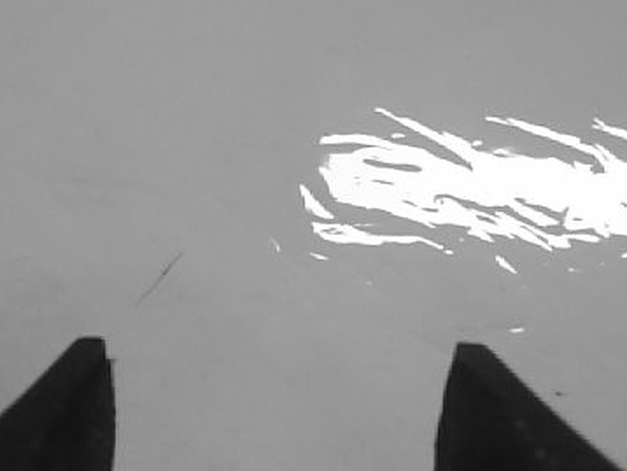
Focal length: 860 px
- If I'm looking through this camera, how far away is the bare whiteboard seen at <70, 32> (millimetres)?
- 248 mm
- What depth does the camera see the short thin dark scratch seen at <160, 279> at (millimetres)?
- 228 mm
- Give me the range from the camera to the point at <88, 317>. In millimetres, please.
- 224 mm
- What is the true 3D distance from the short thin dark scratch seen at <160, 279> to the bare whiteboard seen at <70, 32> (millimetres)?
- 80 mm
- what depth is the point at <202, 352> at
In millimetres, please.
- 223 mm
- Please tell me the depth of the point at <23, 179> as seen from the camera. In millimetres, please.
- 234 mm
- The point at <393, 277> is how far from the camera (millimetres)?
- 232 mm
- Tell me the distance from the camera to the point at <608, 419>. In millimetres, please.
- 224 mm
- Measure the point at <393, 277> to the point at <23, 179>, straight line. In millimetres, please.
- 104 mm
